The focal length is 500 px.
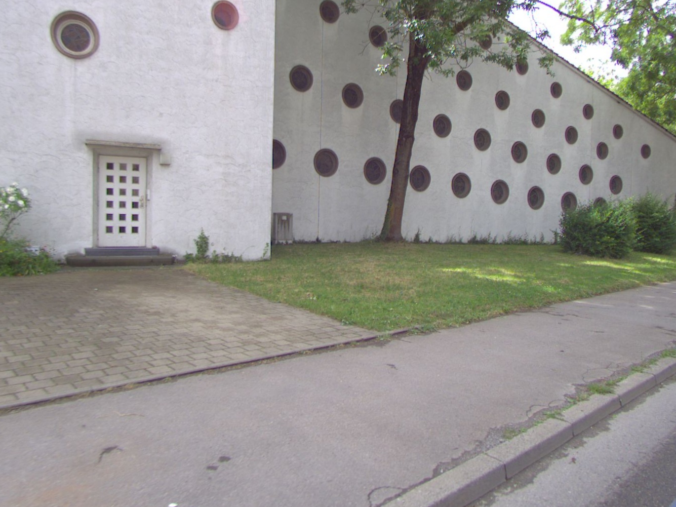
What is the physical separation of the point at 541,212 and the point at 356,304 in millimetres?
17578

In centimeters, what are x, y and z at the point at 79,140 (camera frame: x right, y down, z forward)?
(-566, -237, 1056)

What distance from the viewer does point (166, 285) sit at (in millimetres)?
8570

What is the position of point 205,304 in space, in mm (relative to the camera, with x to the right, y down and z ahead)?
(-1900, 707, 7128)

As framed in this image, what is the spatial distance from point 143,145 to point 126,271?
2.82 m

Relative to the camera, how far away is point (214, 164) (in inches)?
468

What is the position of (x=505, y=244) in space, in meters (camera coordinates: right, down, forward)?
(6.33, -0.34, 19.59)

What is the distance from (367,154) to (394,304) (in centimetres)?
1201

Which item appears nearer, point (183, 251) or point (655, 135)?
point (183, 251)

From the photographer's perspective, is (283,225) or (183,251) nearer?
(183,251)

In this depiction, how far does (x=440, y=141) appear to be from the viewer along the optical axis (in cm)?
2001

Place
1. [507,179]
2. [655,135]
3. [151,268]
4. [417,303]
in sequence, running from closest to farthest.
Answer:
[417,303]
[151,268]
[507,179]
[655,135]

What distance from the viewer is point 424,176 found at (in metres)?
20.0

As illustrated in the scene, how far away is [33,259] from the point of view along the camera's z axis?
10.1m

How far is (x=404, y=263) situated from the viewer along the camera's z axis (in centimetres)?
1221

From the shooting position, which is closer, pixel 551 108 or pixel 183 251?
pixel 183 251

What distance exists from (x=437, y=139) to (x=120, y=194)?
12.8 meters

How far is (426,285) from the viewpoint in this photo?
9459 mm

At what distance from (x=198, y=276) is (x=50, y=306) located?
134 inches

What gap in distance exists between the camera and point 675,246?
19907 mm

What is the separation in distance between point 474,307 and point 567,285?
12.2 ft

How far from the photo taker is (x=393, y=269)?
440 inches

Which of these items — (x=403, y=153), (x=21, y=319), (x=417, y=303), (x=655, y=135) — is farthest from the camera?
(x=655, y=135)
